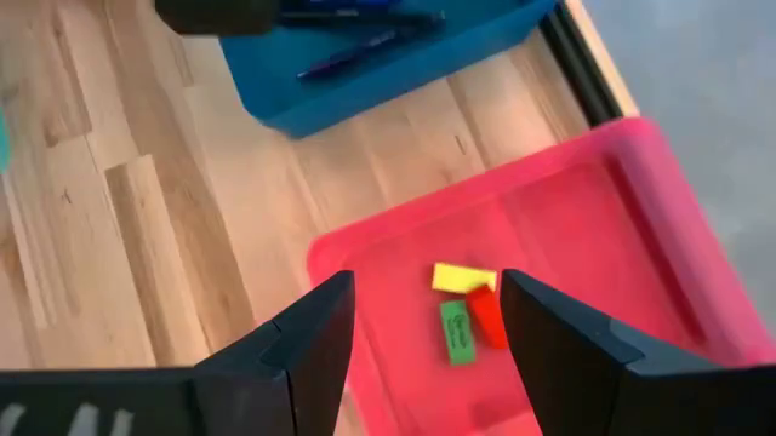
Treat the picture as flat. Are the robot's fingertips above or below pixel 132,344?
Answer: above
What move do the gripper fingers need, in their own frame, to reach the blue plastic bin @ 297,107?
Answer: left 81 mm, then up 31 mm, then forward 199 mm
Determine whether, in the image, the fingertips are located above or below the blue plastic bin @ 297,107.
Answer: below
